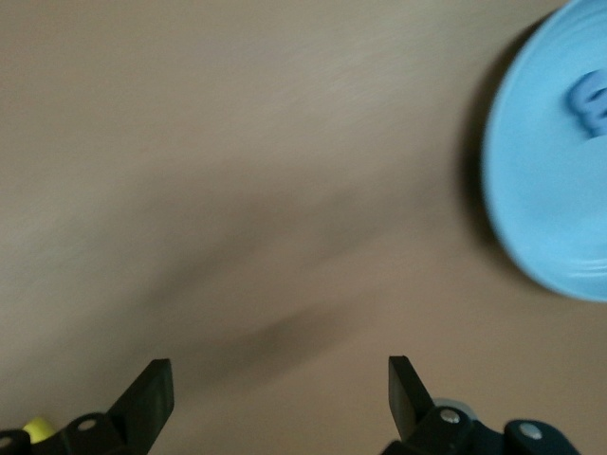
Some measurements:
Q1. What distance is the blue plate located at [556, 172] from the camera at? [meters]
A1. 0.237 m

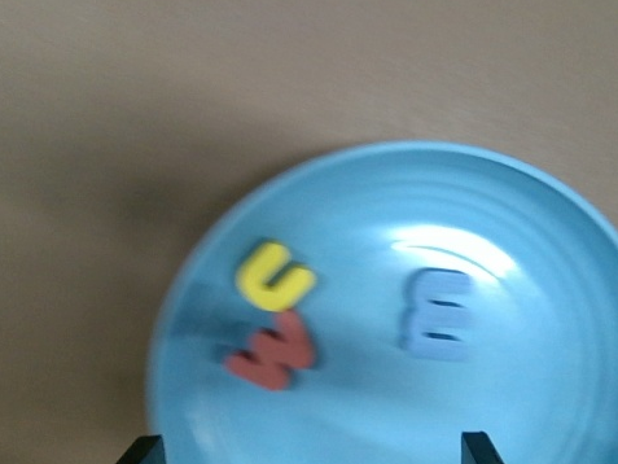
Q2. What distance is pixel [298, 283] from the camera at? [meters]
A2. 0.195 m

